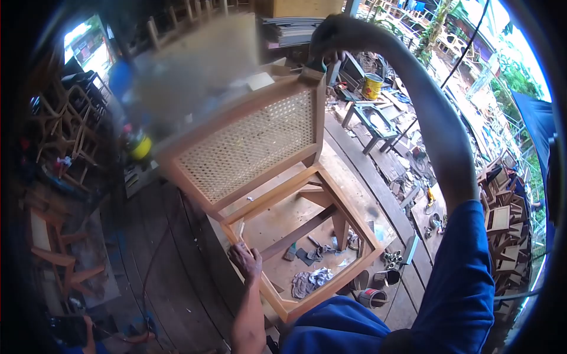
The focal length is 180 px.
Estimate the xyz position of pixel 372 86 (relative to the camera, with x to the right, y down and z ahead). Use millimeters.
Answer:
(1464, -1568, 2447)

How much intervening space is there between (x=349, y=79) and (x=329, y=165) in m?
1.715

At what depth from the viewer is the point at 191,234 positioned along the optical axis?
4.778 ft

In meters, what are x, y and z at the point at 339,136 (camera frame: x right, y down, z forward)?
(0.620, -0.504, 1.947)

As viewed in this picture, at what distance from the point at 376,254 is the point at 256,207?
53.3cm

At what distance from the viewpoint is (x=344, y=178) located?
1.234m

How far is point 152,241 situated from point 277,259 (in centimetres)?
141.2

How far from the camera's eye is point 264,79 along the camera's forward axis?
115.0cm

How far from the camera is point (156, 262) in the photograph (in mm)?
1392

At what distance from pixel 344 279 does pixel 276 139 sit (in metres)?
0.563

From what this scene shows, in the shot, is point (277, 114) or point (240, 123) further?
point (277, 114)

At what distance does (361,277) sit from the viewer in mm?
1220

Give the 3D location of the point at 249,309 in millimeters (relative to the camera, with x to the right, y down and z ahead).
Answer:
(-93, 349, 394)

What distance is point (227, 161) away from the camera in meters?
0.475

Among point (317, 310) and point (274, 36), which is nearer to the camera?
point (317, 310)

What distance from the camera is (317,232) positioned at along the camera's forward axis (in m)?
1.101

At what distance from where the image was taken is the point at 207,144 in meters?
0.398

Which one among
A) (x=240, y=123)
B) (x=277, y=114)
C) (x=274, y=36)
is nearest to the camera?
(x=240, y=123)

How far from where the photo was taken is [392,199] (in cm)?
167.5

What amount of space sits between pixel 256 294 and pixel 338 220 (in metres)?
0.532

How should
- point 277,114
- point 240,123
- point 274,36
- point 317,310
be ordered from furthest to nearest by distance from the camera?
point 274,36 → point 317,310 → point 277,114 → point 240,123

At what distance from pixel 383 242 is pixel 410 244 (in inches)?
26.87
